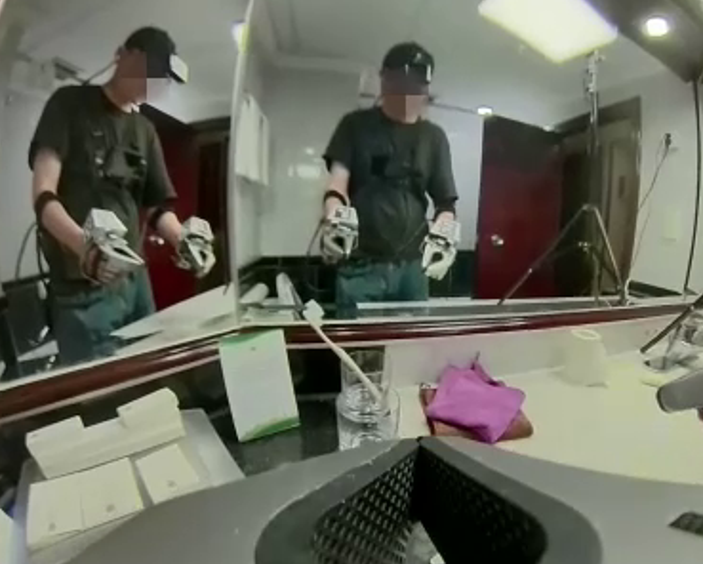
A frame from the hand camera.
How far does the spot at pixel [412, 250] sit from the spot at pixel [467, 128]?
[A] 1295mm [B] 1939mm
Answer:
A
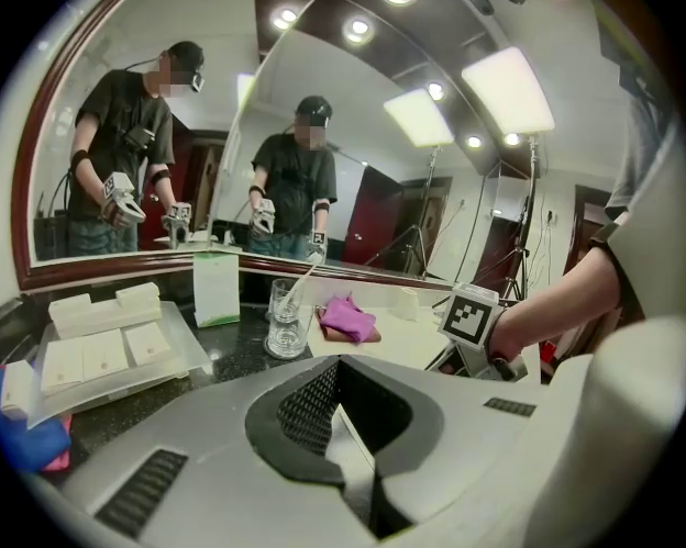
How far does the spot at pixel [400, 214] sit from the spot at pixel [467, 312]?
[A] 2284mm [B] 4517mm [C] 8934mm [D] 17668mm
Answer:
A
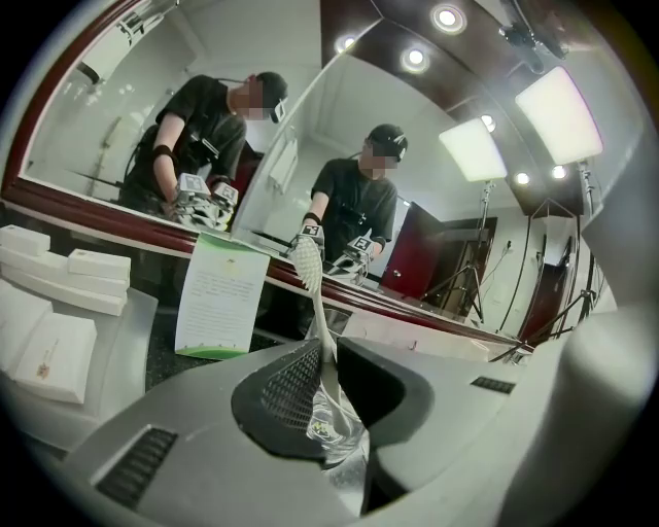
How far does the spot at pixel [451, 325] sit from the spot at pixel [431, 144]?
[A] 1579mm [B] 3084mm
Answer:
A
